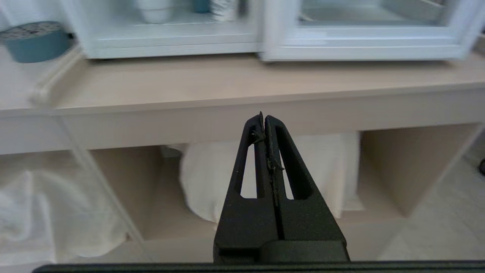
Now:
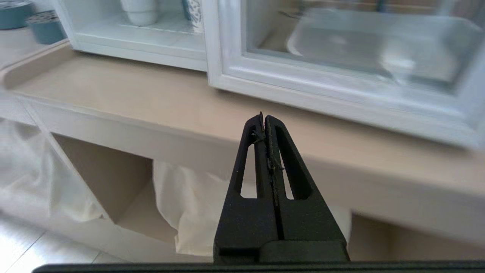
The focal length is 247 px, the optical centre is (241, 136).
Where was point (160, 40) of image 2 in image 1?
[195, 32]
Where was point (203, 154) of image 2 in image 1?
[284, 114]
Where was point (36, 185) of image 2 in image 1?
[21, 240]
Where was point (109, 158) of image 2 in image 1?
[130, 171]
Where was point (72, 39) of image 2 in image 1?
[87, 47]
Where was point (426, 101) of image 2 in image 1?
[428, 33]
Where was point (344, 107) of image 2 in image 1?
[380, 49]
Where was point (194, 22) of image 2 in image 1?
[219, 11]
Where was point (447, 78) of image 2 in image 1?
[435, 17]
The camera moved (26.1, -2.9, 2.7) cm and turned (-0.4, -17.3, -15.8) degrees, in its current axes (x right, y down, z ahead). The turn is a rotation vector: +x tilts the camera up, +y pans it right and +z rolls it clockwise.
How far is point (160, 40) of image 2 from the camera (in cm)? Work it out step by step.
Match in image 1: (195, 32)
Lens distortion: small
Corrected for the turn = (195, 32) rotated by (0.4, 17.3, 15.8) degrees = (300, 31)
Disparity in x = 300 - 160 = 140 px
Pixels from centre = 300 - 241 = 59 px
Depth = (focal length * move right - pixels from centre * move ahead) / disparity = (247 * 26.1 - 59 * 2.7) / 140 = (6446.7 - 159.3) / 140 = 6287.4 / 140 = 44.9 cm
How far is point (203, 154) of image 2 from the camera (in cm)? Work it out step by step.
Match in image 1: (284, 114)
Lens distortion: small
Corrected for the turn = (284, 114) rotated by (0.4, 17.3, 15.8) degrees = (372, 135)
Disparity in x = 372 - 203 = 169 px
Pixels from centre = 372 - 241 = 131 px
Depth = (focal length * move right - pixels from centre * move ahead) / disparity = (247 * 26.1 - 131 * 2.7) / 169 = (6446.7 - 353.7) / 169 = 6093 / 169 = 36.1 cm
